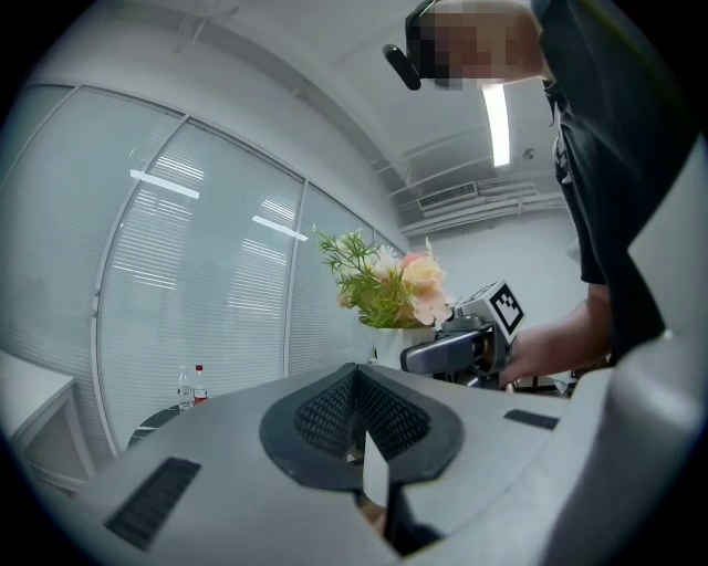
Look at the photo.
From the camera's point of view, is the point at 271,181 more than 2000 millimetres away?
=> Nope
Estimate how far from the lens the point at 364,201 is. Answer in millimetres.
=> About 2053 millimetres
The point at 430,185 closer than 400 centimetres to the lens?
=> Yep
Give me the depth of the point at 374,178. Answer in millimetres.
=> About 2366 millimetres
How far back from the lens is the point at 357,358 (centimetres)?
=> About 162.1 centimetres
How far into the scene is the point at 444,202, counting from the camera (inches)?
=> About 87.5 inches
